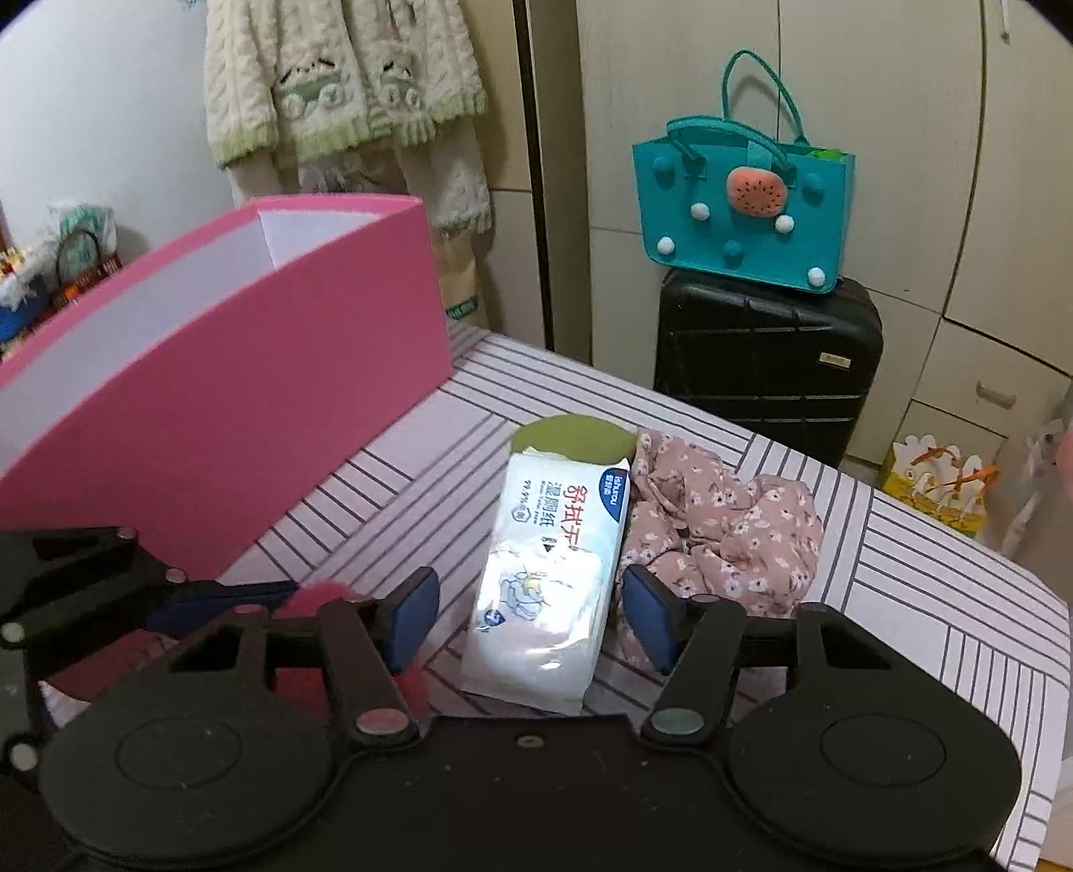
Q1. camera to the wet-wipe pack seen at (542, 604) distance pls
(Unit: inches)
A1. Roughly 5.8 in.

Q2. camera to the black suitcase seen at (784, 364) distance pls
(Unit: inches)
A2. Roughly 24.8 in.

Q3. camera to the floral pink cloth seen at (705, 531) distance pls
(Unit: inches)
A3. Roughly 6.1 in.

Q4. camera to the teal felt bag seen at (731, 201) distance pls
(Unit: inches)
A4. Roughly 20.8 in.

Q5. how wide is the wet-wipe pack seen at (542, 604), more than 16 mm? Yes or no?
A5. Yes

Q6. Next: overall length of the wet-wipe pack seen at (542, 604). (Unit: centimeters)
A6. Roughly 7.9 cm.

